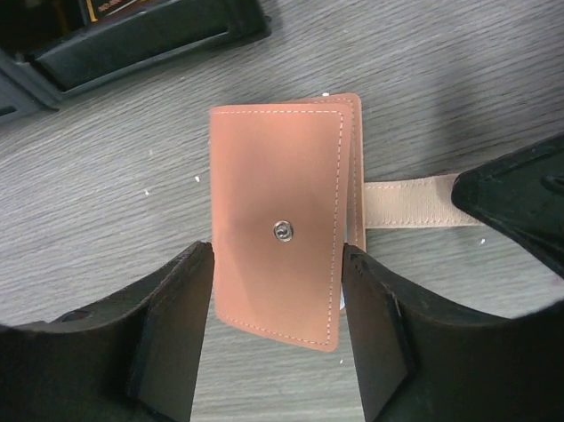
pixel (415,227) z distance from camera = 6 in.
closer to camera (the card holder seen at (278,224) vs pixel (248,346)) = The card holder seen at (278,224).
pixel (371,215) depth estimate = 7 in.
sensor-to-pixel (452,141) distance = 6 in.
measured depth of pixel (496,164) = 4 in.
